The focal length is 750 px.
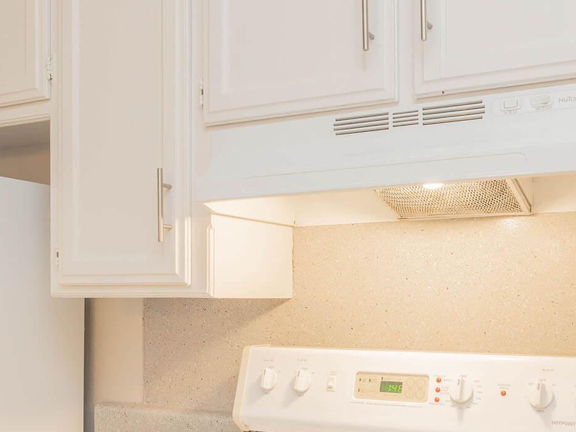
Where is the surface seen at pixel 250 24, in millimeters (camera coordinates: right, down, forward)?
(-71, -370, 1539)

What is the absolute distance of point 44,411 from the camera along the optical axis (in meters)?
1.90

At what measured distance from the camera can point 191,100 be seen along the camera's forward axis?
159 centimetres

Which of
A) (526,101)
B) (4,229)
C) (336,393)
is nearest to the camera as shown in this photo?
(526,101)

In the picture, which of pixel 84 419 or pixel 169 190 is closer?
pixel 169 190

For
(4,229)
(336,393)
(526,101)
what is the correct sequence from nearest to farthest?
1. (526,101)
2. (336,393)
3. (4,229)

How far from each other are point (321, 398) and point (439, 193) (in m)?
0.49

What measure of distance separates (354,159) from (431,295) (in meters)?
0.44

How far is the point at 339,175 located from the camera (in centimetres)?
128

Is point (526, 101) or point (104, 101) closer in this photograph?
point (526, 101)

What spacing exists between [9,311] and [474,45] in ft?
4.08

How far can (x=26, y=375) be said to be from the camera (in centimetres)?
186

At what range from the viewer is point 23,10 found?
1840 mm

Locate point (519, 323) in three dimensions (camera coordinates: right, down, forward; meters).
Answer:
(0.49, 0.23, 1.54)

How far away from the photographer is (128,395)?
2031 mm

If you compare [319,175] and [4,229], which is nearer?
[319,175]

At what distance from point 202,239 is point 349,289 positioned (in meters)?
0.40

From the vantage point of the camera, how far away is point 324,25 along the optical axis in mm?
1454

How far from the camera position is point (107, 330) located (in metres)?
2.10

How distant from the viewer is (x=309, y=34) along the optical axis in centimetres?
147

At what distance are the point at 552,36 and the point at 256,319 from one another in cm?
97

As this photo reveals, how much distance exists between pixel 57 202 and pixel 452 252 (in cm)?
90

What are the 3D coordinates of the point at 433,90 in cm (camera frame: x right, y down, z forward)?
(26, -21, 133)
